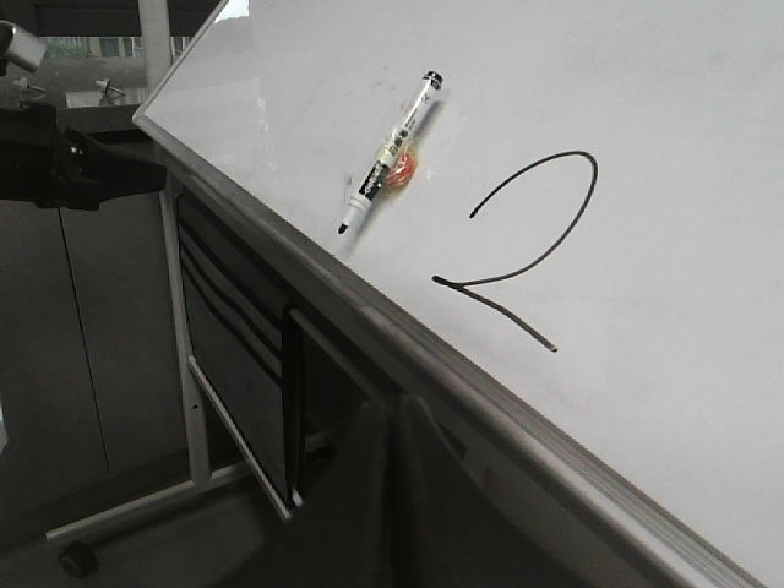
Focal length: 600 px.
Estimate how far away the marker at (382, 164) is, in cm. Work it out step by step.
Physical size ≈ 13.4 cm
Edges: (341, 233), (438, 74)
Size in pixels = sqrt((438 - 341)^2 + (233 - 74)^2) = 186 px
Depth = focal length * physical size / size in pixels = 600 * 13.4 / 186 = 43.2 cm
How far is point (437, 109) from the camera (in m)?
0.45
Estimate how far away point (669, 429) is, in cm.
25.2
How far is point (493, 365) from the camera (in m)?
0.32
